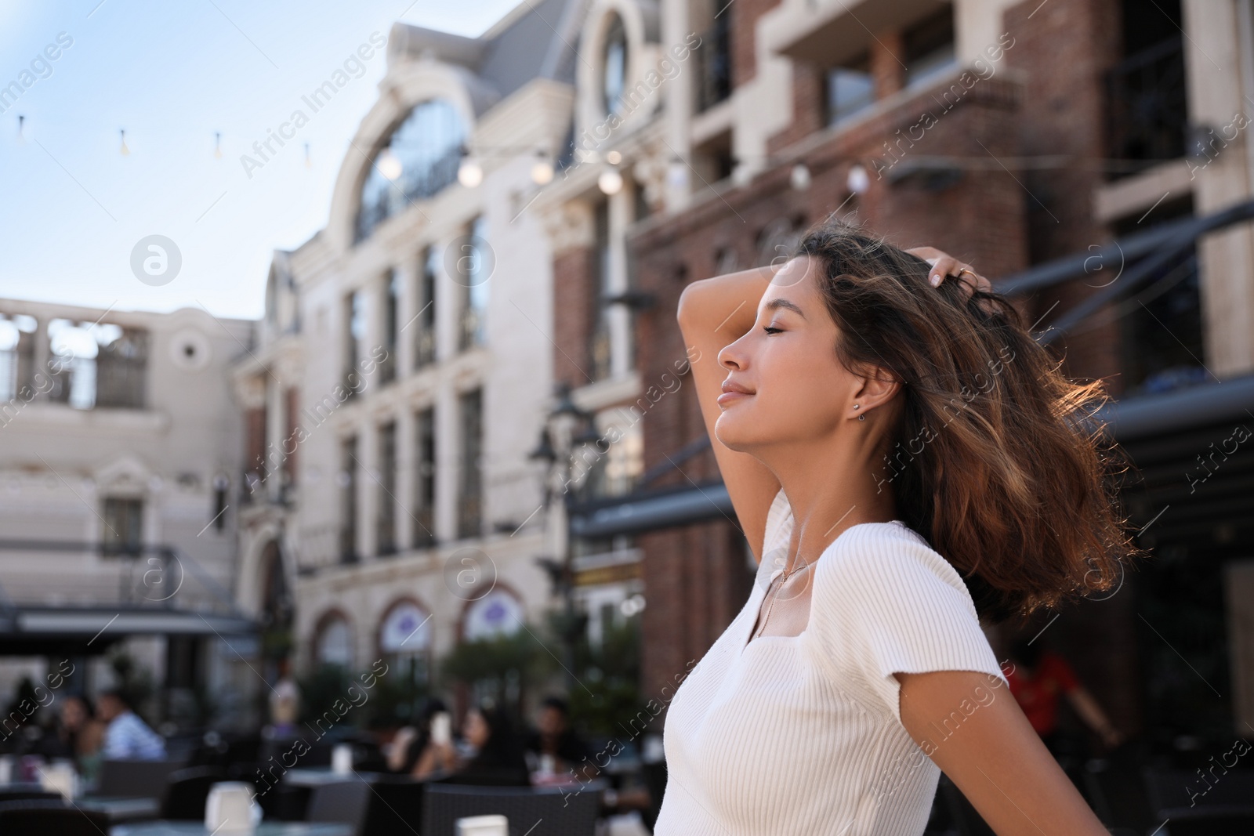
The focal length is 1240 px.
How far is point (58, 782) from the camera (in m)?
6.133
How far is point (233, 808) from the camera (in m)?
4.660
